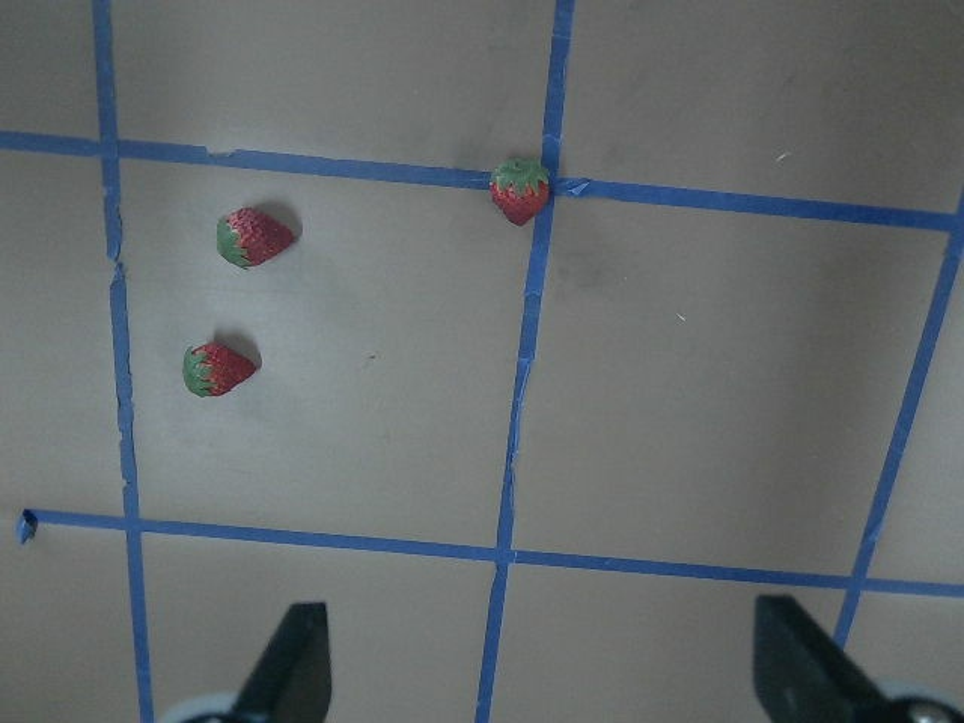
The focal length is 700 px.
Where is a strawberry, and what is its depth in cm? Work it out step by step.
Position in the image: (520, 181)
Opposite edges: (499, 166), (541, 209)
Apparent span = √((541 − 499)² + (209 − 166)²) = 60 px
Real span ≈ 3.1 cm
Depth = focal length × real span ÷ apparent span = 700 × 3.1 ÷ 60 = 36.2 cm
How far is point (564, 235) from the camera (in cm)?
39.6
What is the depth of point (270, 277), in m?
0.405
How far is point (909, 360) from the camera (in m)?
0.416
